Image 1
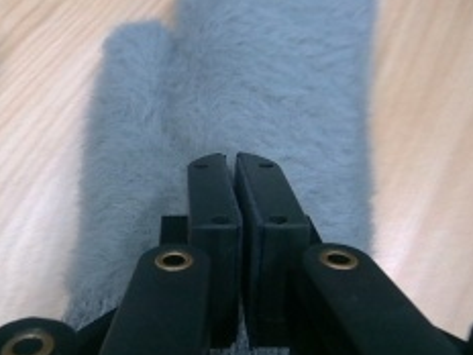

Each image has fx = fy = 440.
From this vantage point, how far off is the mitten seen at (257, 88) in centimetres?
16.3 cm

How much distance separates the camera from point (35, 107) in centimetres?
16.8 cm

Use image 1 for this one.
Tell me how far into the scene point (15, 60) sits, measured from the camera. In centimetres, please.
17.6 cm

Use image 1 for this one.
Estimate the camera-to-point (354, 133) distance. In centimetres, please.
16.3 cm

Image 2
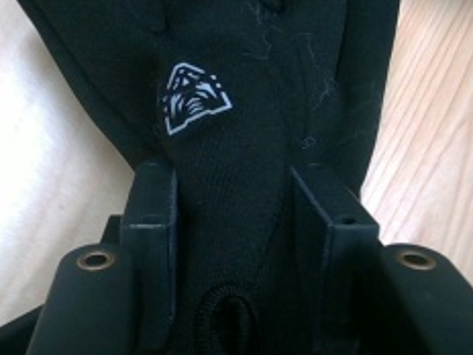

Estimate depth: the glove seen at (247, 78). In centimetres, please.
10.6 cm

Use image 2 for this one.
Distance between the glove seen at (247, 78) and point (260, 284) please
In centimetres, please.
4.8 cm

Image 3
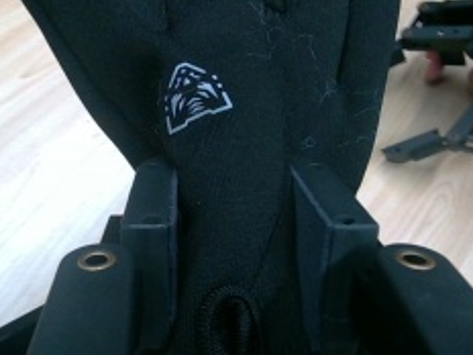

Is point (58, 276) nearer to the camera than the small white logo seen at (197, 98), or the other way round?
Point (58, 276)

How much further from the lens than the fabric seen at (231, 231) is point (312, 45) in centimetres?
2.8 cm

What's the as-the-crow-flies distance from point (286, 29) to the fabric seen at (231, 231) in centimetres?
5.9 cm

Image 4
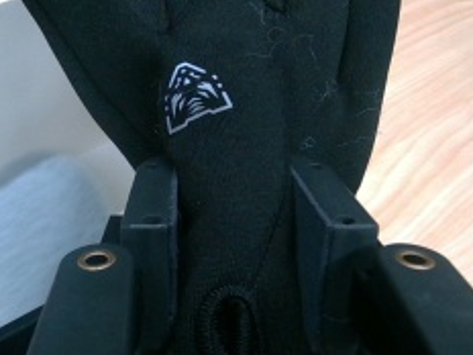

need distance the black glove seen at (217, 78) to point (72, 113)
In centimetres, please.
19.3 cm

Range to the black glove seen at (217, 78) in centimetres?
10.6 cm

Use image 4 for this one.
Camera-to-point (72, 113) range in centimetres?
27.2 cm

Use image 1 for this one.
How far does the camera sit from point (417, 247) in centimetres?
16.6 cm

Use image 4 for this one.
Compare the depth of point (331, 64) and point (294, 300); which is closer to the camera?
Point (294, 300)

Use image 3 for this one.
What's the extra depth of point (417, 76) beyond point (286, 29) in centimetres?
28.5 cm

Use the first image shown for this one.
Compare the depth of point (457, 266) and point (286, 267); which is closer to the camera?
Point (286, 267)

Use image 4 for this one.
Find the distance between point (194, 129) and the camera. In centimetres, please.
10.3 cm

